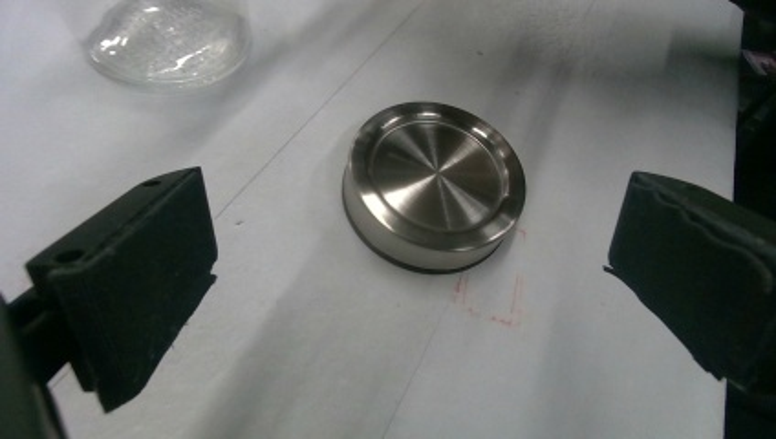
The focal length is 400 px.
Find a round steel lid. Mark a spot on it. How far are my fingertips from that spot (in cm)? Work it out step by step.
Where the fingertips would meet: pixel (405, 202), depth ≈ 10.8 cm
Round steel lid: pixel (434, 178), depth ≈ 15.5 cm
Ahead = object depth - fingertip depth = 15.5 - 10.8 = 4.7 cm
Right of the fingertips ≈ 1.3 cm
Down from the fingertips ≈ -1.2 cm
Straight-line distance = √(ahead² + right² + down²) = √(4.7² + 1.3² + (-1.2)²) = 5.0 cm
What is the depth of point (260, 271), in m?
0.143
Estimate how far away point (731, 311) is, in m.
0.061
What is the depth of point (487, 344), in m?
0.144
